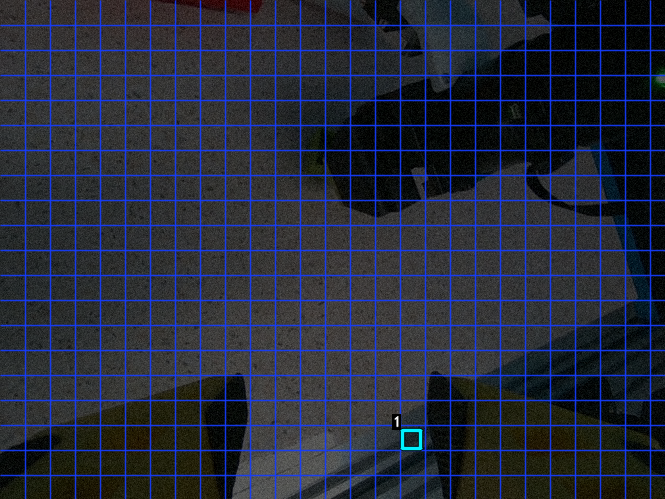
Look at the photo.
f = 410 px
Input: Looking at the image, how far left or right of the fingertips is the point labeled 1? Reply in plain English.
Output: About 5.7 cm right.
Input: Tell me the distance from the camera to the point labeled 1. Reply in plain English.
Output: That's 30.8 cm.
